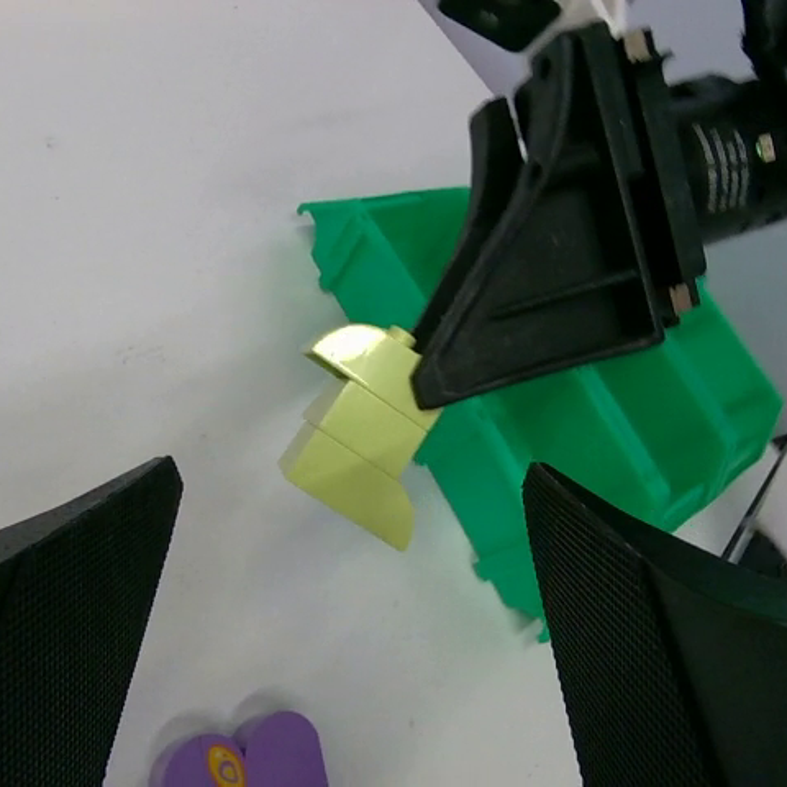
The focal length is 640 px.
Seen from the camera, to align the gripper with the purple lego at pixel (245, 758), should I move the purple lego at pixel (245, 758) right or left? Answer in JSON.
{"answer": "right"}
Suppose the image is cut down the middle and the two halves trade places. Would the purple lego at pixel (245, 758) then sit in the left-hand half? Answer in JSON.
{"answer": "no"}
